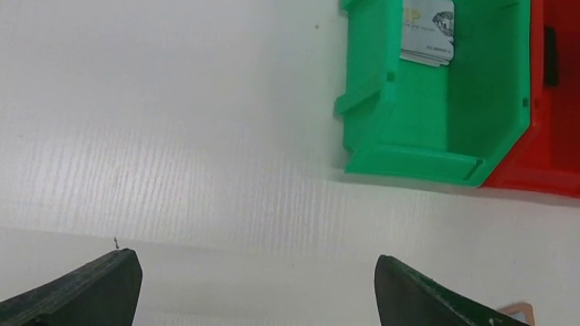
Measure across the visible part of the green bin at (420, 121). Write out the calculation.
Physical size ≈ 13.1 cm
Edges: (347, 65), (529, 65)
Apparent size = 529 - 347 = 182 px
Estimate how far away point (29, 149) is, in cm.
28.5
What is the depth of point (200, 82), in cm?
32.1
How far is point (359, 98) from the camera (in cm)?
30.3
